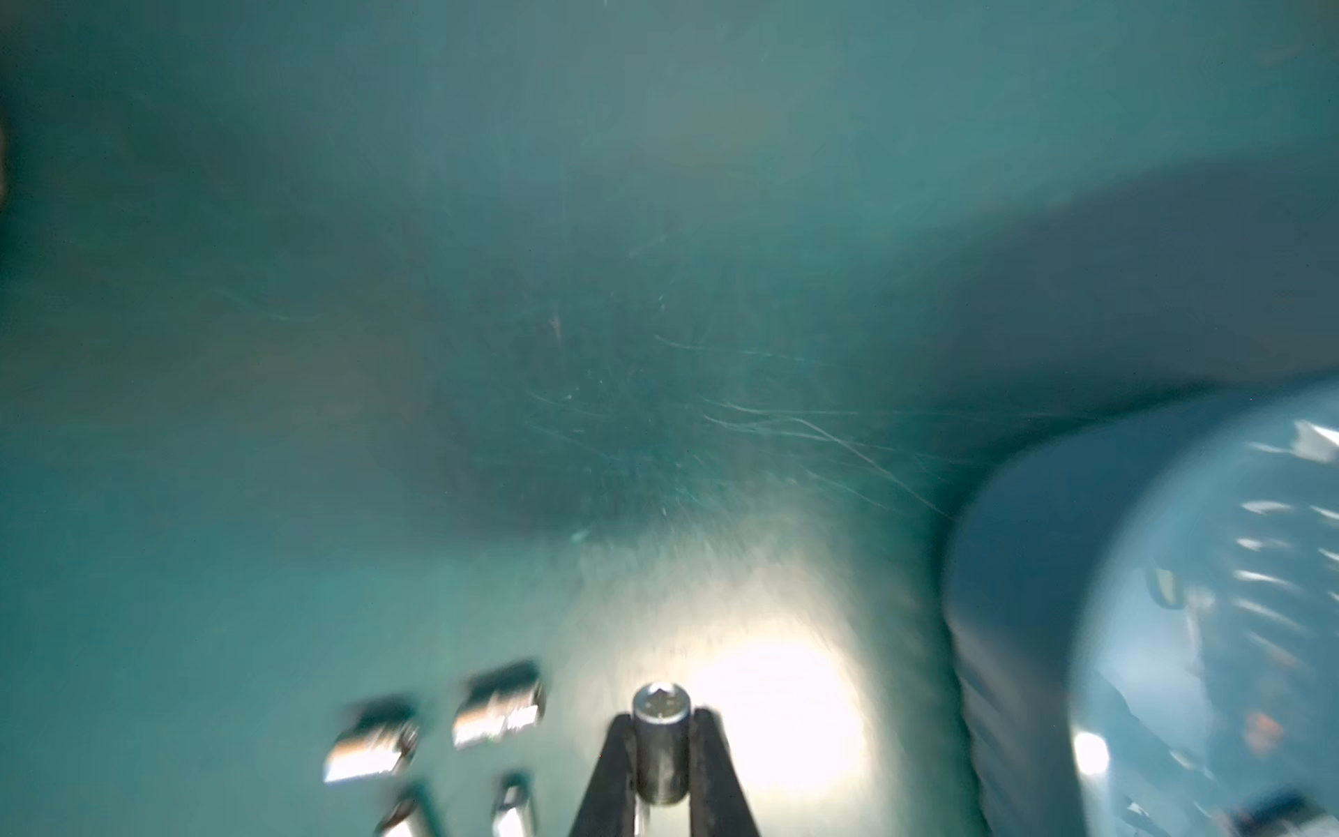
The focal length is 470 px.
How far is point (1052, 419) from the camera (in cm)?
14.3
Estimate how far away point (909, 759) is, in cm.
15.2
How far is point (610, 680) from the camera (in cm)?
14.8
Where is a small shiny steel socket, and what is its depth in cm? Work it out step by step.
Pixel: (374, 751)
Edges: (327, 756), (416, 743)
Size in pixels = sqrt((416 - 327)^2 + (756 - 743)^2) = 90 px
Physical size ≈ 2.6 cm
Distance from the camera = focal length * physical size / size in pixels = 470 * 2.6 / 90 = 13.6 cm
